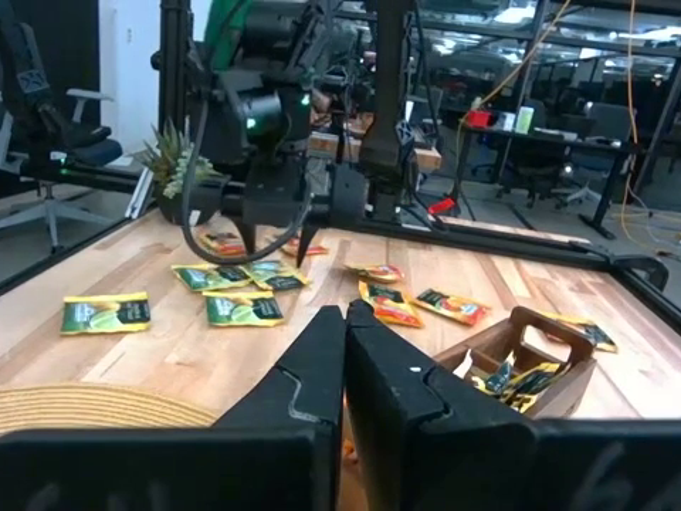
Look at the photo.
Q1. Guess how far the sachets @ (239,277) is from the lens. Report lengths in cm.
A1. The depth is 53.4 centimetres.

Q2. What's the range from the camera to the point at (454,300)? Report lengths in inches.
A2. It's about 22.2 inches away.

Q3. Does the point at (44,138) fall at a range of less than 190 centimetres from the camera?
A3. yes

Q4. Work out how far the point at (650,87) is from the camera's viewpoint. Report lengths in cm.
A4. 394.9 centimetres from the camera.

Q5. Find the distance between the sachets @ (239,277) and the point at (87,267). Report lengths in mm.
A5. It's about 171 millimetres.

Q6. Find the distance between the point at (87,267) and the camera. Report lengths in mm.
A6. The depth is 500 millimetres.

